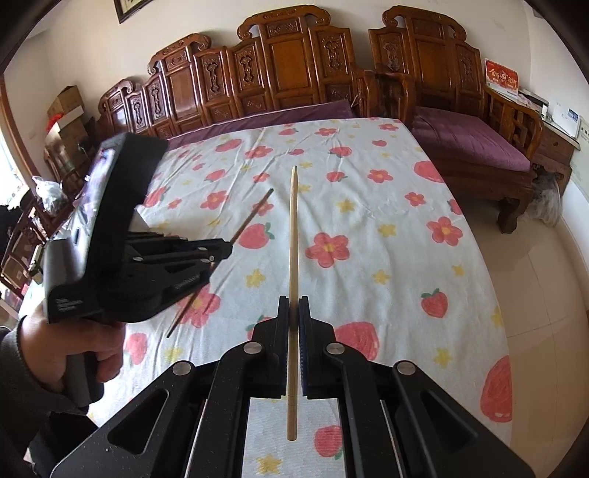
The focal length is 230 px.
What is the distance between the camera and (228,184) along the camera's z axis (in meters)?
0.429

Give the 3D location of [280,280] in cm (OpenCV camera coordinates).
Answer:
(-1.5, 3.8, 26.7)

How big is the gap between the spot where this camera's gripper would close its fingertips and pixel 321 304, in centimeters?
11.5

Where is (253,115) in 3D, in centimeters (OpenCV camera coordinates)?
(-21.9, -73.7, 109.5)

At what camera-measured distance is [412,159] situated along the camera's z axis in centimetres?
38.9

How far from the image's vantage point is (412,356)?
0.181 meters

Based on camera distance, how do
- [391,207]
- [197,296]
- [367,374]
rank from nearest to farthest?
[367,374] < [197,296] < [391,207]

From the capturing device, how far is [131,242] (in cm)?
15.2

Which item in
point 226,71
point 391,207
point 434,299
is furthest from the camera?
point 226,71

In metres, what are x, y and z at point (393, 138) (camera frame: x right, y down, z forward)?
(0.238, -0.262, 0.457)

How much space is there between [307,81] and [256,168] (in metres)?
0.913

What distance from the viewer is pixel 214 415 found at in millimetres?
48

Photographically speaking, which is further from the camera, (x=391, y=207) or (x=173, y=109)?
(x=173, y=109)

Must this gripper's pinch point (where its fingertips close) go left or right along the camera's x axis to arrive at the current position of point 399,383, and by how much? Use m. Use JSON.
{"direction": "right", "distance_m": 0.034}

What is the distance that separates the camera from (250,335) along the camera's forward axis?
22.7cm

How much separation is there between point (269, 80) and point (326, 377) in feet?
4.438

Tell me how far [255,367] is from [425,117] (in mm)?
1054

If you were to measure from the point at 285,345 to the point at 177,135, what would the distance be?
5.373 ft

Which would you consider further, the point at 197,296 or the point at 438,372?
the point at 197,296

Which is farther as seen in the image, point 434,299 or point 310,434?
point 434,299

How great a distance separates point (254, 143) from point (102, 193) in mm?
529

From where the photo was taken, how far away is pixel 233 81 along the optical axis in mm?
1020

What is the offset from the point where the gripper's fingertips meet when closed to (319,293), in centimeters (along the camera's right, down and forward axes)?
(2.8, 1.4, 11.7)

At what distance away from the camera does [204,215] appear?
38.0cm

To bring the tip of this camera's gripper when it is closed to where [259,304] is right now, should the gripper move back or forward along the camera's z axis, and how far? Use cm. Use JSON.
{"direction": "forward", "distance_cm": 12.2}

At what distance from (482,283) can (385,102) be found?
79.1 centimetres

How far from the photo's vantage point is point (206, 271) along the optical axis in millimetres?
161
